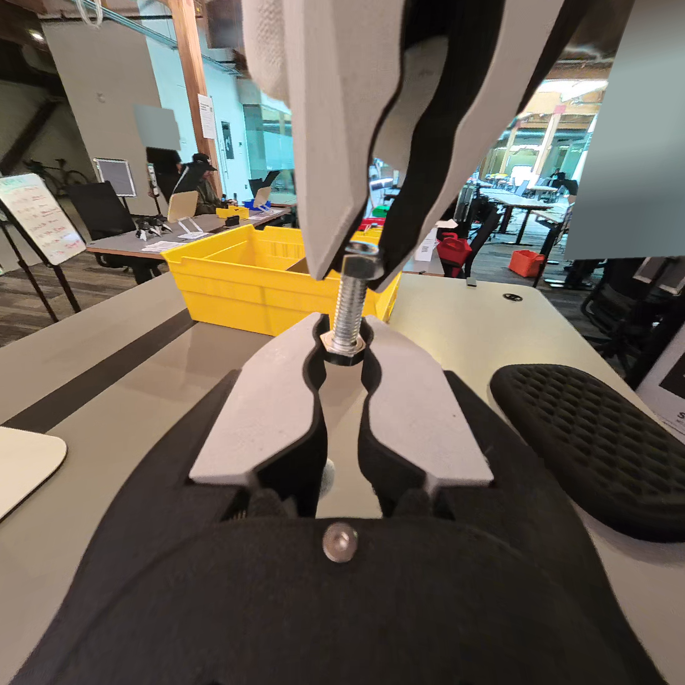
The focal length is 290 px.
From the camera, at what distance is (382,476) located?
7.1cm

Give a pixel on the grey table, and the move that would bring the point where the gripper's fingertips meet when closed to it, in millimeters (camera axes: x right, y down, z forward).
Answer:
[482, 333], offset (211, -3, 292)

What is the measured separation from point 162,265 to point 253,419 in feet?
14.391

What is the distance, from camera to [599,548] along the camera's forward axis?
19.4cm

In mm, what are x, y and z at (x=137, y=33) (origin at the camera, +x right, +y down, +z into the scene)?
(-3350, -5053, 4697)

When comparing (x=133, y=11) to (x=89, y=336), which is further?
(x=133, y=11)

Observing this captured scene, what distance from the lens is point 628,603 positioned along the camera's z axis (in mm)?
170

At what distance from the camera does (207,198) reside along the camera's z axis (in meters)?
3.316

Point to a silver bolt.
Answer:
[348, 307]

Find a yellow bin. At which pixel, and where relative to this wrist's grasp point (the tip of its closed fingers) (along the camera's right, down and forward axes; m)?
(237,282), offset (-0.132, -0.065, 0.217)

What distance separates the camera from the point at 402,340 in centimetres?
10.7

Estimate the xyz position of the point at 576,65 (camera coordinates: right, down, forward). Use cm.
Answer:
(397.2, -469.9, 487.4)

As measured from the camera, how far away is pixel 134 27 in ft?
14.164

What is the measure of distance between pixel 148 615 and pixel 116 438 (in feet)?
0.904

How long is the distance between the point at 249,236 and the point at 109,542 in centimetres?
55.8

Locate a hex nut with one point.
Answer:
(343, 346)

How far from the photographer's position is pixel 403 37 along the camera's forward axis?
0.060m

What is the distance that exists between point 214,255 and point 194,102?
4.485m

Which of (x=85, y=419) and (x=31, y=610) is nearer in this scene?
(x=31, y=610)

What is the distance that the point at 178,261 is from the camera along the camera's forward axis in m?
0.396

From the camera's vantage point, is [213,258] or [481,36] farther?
[213,258]
